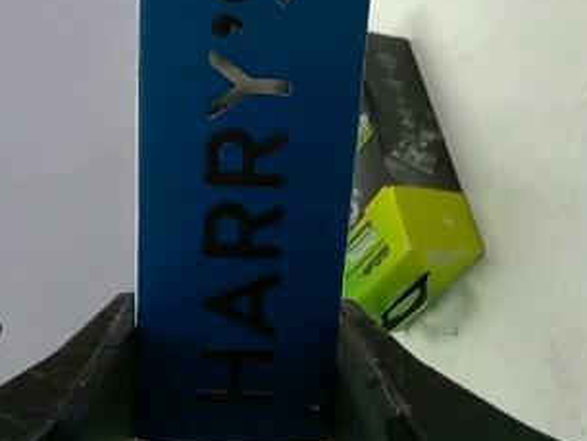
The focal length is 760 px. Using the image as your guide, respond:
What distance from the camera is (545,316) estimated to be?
0.419m

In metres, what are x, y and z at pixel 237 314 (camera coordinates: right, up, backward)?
(-0.009, -0.015, -0.123)

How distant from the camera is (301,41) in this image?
11.1 cm

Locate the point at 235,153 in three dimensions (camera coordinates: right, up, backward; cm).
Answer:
(-0.9, 1.0, -11.6)

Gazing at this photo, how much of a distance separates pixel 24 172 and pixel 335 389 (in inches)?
28.27

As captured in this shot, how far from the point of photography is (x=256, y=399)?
127 mm

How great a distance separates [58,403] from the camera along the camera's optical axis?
8.7cm

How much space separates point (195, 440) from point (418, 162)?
1.231 feet

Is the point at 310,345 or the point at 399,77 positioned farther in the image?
the point at 399,77

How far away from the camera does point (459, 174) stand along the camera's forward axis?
0.493 m

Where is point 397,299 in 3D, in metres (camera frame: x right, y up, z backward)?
(0.065, -0.050, -0.487)

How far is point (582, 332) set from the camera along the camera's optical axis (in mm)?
396

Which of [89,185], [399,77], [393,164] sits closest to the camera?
[393,164]

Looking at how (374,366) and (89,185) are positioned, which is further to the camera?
(89,185)

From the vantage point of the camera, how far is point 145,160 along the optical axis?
11.5cm

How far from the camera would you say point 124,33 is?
79.7 cm

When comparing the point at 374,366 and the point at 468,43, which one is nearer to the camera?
the point at 374,366

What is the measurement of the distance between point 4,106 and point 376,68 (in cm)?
42.3

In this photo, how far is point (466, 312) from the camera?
1.559 feet

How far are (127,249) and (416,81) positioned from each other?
16.79 inches

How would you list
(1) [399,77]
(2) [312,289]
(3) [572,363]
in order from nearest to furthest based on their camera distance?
(2) [312,289]
(3) [572,363]
(1) [399,77]

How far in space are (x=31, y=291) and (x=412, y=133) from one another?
48.3 centimetres
